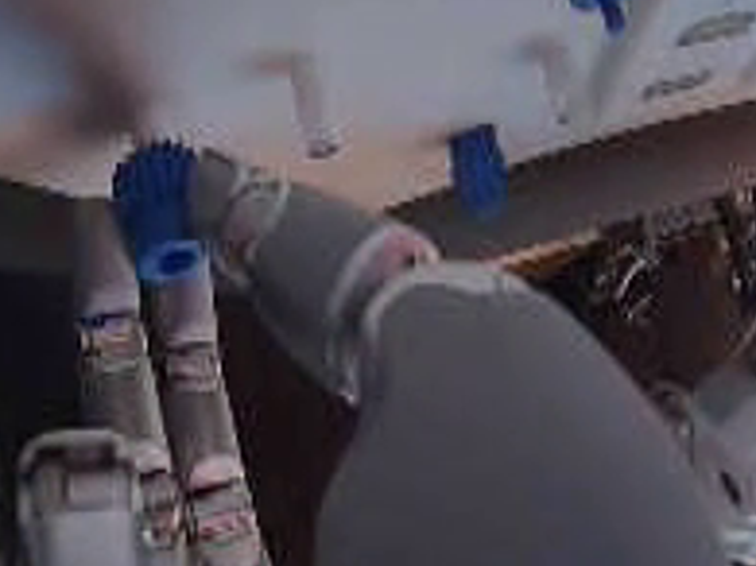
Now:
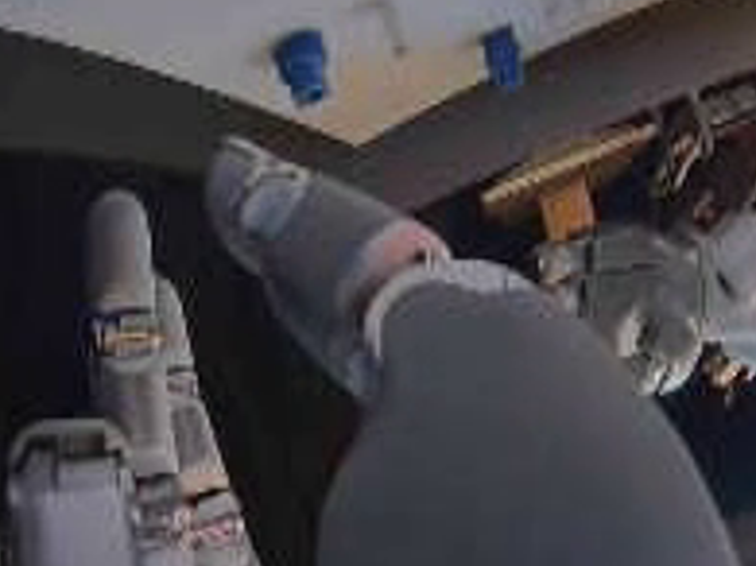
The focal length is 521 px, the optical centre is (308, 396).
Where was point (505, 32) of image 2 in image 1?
[484, 133]
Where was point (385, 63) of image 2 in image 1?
[308, 158]
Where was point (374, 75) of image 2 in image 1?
[290, 172]
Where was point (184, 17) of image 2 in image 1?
out of view
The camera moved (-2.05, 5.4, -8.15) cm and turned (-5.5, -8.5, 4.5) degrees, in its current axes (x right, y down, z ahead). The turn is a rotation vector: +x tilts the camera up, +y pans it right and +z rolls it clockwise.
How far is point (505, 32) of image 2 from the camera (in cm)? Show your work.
Same point in image 1: (484, 133)
Lens distortion: too large to triangulate
Estimated depth ~ 23.6 cm
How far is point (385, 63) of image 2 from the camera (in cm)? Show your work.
Same point in image 1: (308, 158)
Lens distortion: too large to triangulate
Estimated depth ~ 24.6 cm
